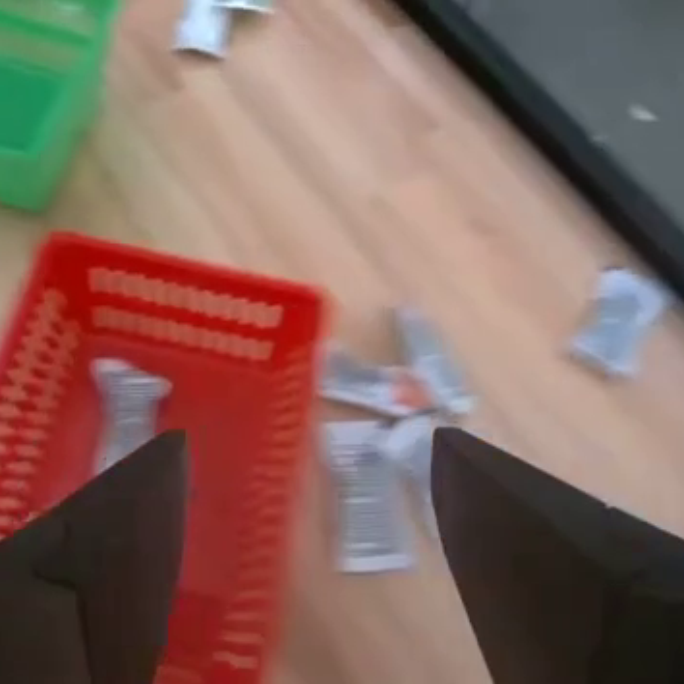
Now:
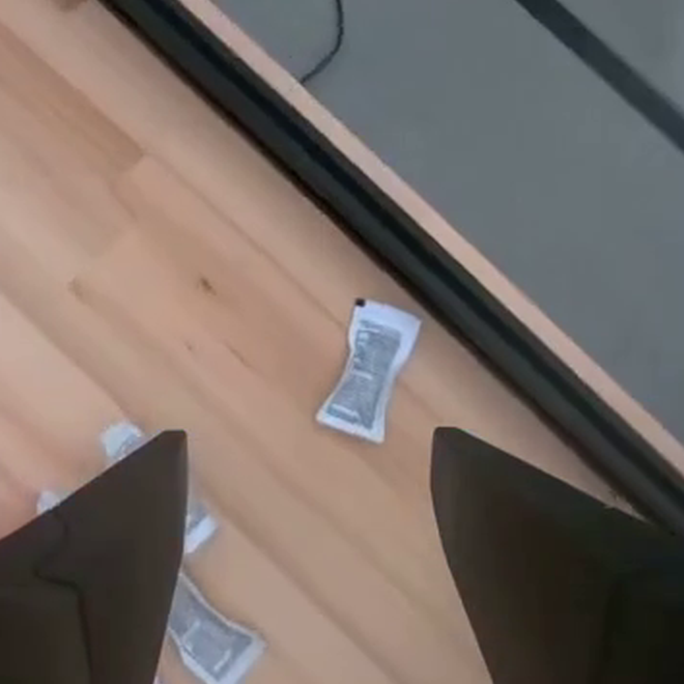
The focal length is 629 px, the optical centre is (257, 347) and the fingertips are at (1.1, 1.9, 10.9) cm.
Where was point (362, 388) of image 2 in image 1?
[608, 332]
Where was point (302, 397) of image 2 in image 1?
[552, 326]
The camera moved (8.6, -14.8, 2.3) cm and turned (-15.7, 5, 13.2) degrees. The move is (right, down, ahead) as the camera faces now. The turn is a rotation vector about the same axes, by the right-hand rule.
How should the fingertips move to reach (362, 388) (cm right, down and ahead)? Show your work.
Match in image 1: (608, 332)
Lens distortion: small
With the camera's turn undone = (608, 332) rotated by (15.7, -5, -13.2) degrees = (526, 83)
Shift in y = 83 - 388 = -305 px
Pixels from centre = 83 - 347 = -264 px
Depth = (focal length × move down - pixels from centre × move ahead) / shift = (629 × (-14.8) - (-264) × 2.3) / (-305) = (-9309.2 - (-607.2)) / (-305) = -8702 / (-305) = 28.5 cm
Right of the camera = (x - centre x) × depth / focal length = (362 - 257) × 28.5 / 629 = 4.8 cm
Down from the camera = (y - centre y) × depth / focal length = (388 - 347) × 28.5 / 629 = 1.9 cm
From the fingertips = (right, down, depth) - fingertips = (4.8, 1.9, 28.5) - (1.1, 1.9, 10.9) = (3.7, 0.0, 17.6) cm
If I closed now, would that point be between the fingertips? no
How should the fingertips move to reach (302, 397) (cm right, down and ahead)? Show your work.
Match in image 1: (552, 326)
Lens distortion: small
With the camera's turn undone = (552, 326) rotated by (15.7, -5, -13.2) degrees = (471, 89)
Shift in y = 89 - 397 = -308 px
Pixels from centre = 89 - 347 = -258 px
Depth = (focal length × move down - pixels from centre × move ahead) / shift = (629 × (-14.8) - (-258) × 2.3) / (-308) = (-9309.2 - (-593.4)) / (-308) = -8715.8 / (-308) = 28.3 cm
Right of the camera = (x - centre x) × depth / focal length = (302 - 257) × 28.3 / 629 = 2.0 cm
Down from the camera = (y - centre y) × depth / focal length = (397 - 347) × 28.3 / 629 = 2.2 cm
From the fingertips = (right, down, depth) - fingertips = (2.0, 2.2, 28.3) - (1.1, 1.9, 10.9) = (0.9, 0.3, 17.4) cm
If I closed now, would that point be between the fingertips? no
